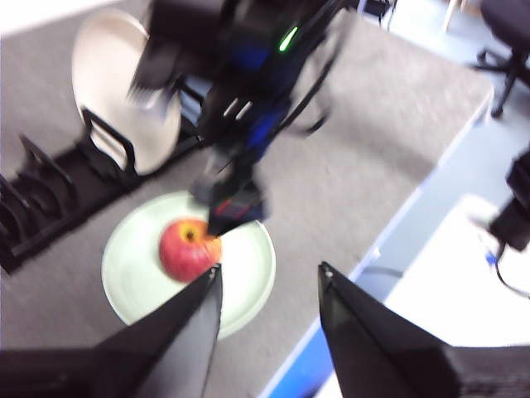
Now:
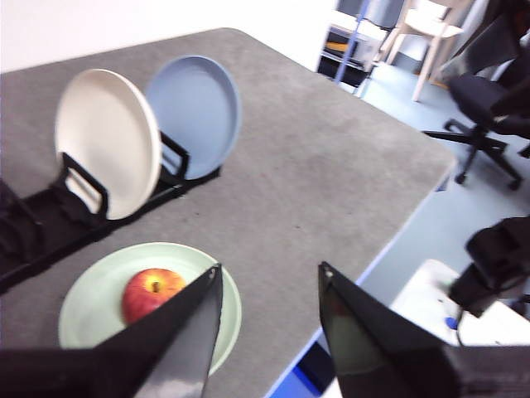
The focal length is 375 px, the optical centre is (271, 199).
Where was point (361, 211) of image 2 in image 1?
[392, 150]
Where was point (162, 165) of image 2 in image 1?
[183, 115]
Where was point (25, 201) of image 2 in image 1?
[54, 159]
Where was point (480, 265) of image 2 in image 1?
[522, 198]
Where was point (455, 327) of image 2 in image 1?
[496, 263]
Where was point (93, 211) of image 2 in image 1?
[121, 165]
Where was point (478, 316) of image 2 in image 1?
[521, 249]
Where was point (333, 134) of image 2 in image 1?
[359, 70]
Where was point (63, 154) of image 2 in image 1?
[83, 110]
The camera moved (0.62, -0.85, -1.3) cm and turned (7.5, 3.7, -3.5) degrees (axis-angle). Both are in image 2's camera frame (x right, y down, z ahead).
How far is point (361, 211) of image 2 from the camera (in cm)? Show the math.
Match in image 1: (392, 150)
Lens distortion: small
With the camera's turn undone = (392, 150) rotated by (-7.5, -3.7, 3.5) degrees = (366, 206)
Shift in x = 366 - 361 = 5 px, too small to triangulate
Depth by eye: about 67.7 cm
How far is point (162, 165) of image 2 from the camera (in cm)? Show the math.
Match in image 1: (183, 115)
Lens distortion: small
With the camera's turn undone = (183, 115) rotated by (-7.5, -3.7, 3.5) degrees = (163, 158)
Shift in y = 158 - 165 = -7 px, too small to triangulate
Depth by eye: about 62.4 cm
